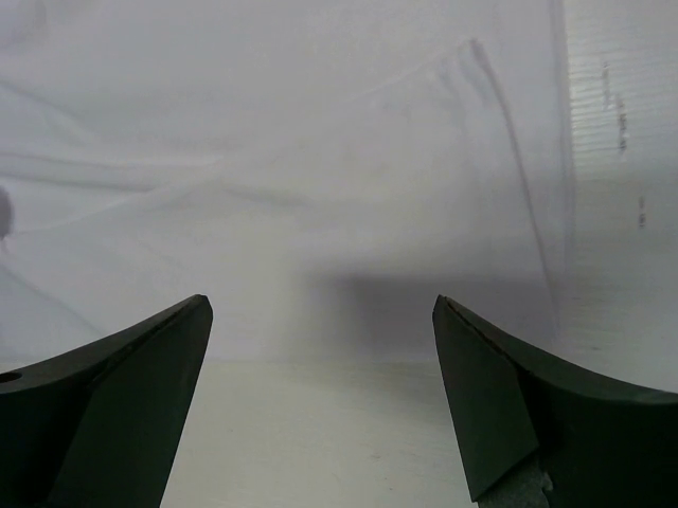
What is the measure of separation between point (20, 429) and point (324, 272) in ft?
0.563

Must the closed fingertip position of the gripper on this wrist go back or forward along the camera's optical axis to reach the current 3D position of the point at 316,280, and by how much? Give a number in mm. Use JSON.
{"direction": "forward", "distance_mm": 80}

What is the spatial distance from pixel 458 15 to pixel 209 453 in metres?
0.303

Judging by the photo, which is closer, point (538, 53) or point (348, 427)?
point (538, 53)

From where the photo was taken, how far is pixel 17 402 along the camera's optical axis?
6.0cm

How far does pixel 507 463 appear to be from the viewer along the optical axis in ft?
0.284

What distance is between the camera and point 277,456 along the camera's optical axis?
0.880 feet

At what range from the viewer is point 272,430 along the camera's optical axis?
26.4 centimetres

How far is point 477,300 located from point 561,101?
0.308ft

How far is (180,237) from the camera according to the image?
0.258 metres

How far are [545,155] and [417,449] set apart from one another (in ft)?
0.541

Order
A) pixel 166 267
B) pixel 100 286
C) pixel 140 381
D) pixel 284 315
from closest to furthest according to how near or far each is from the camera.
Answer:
1. pixel 140 381
2. pixel 284 315
3. pixel 166 267
4. pixel 100 286

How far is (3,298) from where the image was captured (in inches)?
13.47

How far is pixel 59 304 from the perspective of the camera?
0.316 meters

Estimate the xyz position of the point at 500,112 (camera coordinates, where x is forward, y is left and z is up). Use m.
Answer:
(0.179, -0.070, 0.064)

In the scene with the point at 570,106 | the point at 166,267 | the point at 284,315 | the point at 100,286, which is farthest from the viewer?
the point at 100,286

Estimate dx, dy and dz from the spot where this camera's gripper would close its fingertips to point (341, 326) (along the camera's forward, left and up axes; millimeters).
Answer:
(81, -8, -20)

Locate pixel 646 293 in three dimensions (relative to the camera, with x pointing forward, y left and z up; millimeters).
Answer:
(173, -130, -14)

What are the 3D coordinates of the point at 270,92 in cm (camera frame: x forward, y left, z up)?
(21.6, 3.6, 8.8)

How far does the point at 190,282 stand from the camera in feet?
0.864

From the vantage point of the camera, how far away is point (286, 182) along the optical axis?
22.4 cm

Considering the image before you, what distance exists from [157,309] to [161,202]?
7.4 centimetres

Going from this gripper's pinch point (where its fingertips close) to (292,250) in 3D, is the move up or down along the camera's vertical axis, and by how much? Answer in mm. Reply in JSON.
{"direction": "up", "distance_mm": 22}

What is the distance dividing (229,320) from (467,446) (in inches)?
7.04

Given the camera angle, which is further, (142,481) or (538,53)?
(538,53)

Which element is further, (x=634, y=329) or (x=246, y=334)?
(x=246, y=334)

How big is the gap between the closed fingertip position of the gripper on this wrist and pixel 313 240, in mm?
81
